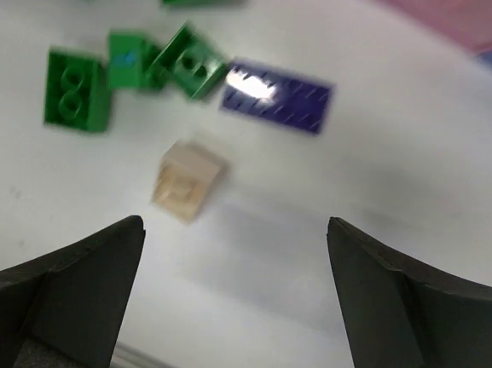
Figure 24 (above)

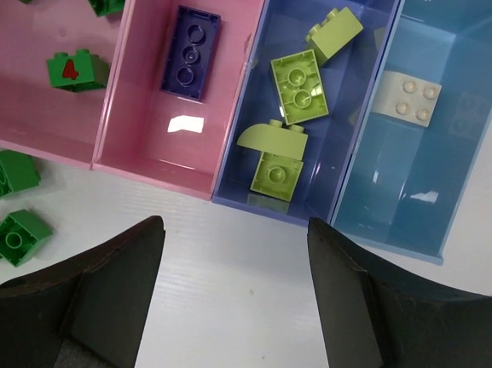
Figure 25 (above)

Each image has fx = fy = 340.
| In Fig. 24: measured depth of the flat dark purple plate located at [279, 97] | 8.0 inches |
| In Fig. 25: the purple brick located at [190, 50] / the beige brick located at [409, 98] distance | 6.5 inches |
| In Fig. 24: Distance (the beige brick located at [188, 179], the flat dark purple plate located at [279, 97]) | 2.9 inches |
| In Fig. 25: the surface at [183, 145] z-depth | 10.5 inches |
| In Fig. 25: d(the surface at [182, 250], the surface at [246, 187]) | 3.1 inches |
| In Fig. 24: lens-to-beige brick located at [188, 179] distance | 7.8 inches |
